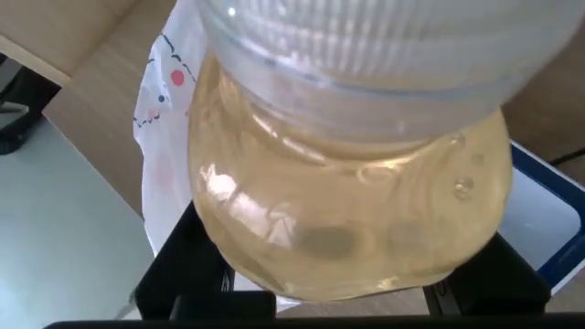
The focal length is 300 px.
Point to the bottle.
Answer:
(352, 183)

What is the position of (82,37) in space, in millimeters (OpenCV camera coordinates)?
(-299, -182, 423)

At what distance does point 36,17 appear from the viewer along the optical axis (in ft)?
1.24

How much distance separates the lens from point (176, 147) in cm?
20.3

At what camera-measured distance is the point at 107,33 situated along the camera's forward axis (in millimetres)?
442

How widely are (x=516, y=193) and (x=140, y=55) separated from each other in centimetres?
46.8

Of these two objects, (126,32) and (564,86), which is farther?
(126,32)

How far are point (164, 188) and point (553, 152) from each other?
1.029ft

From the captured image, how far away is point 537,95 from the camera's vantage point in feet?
0.89

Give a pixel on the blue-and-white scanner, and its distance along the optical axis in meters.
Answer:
(547, 224), 0.184 meters

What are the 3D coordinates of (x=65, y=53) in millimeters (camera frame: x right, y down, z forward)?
(-324, -159, 423)

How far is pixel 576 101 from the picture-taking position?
26.0 cm

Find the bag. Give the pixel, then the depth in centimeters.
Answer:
(169, 137), 20.3 centimeters

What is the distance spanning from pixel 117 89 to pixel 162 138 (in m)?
0.28

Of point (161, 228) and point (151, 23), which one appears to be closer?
point (161, 228)

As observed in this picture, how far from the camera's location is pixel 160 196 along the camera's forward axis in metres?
0.20

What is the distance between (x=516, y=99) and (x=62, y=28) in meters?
0.55

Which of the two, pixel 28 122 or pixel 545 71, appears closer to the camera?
pixel 545 71

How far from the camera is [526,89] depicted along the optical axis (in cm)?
27.7

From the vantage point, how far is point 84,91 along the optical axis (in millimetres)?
431
